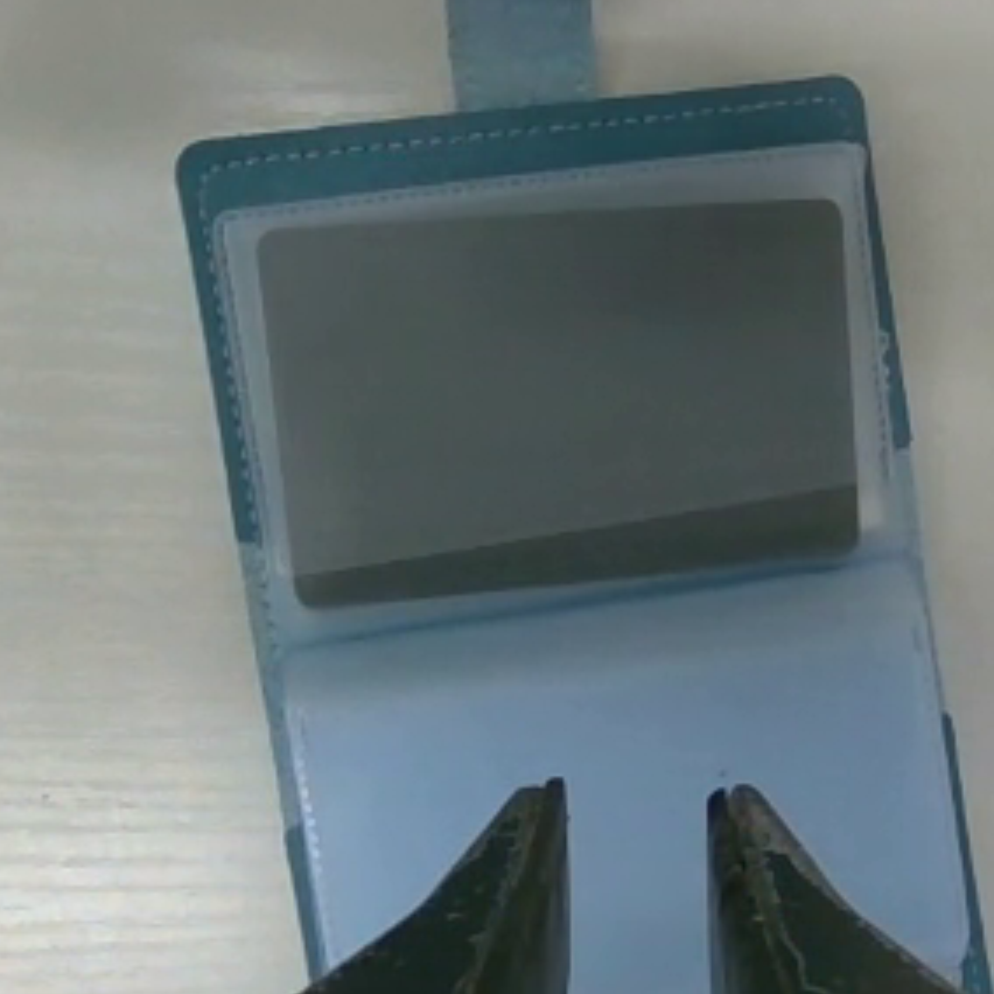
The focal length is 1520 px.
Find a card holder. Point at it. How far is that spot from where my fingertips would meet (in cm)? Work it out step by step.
Where the fingertips would meet: at (634, 813), depth ≈ 15.0 cm
Card holder: at (551, 313), depth ≈ 21.9 cm
Ahead = object depth − fingertip depth = 21.9 − 15.0 = 6.9 cm
Right of the fingertips ≈ -1.3 cm
Down from the fingertips ≈ -6.4 cm
Straight-line distance = √(ahead² + right² + down²) = √(6.9² + (-1.3)² + (-6.4)²) = 9.5 cm
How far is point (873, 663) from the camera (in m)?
0.230
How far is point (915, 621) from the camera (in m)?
0.233
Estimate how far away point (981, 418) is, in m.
0.244
